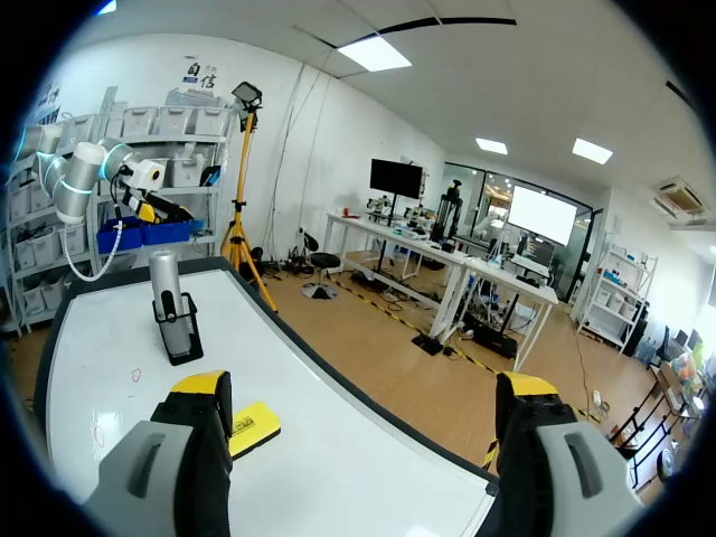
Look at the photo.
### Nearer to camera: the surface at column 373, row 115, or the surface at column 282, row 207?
The surface at column 282, row 207

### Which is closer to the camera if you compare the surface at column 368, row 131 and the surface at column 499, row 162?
The surface at column 368, row 131

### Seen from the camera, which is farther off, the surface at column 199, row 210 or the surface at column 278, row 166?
The surface at column 278, row 166

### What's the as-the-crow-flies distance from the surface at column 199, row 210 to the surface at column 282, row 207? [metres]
1.01 meters

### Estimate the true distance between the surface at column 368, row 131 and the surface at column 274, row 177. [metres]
1.77 meters

